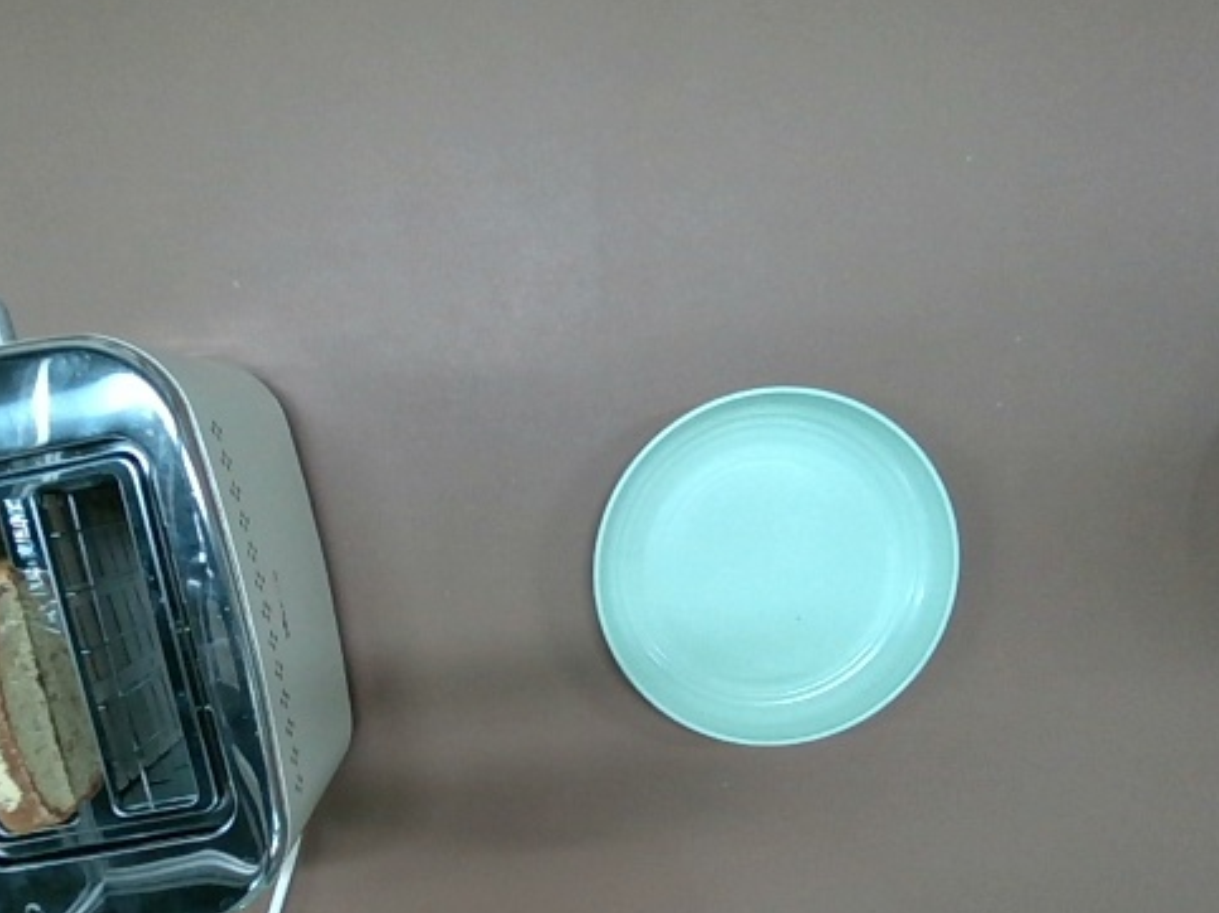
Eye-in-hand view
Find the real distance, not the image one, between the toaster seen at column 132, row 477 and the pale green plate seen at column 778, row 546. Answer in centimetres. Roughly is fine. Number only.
35

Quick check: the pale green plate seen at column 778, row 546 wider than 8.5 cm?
yes

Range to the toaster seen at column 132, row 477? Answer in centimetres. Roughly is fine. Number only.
38

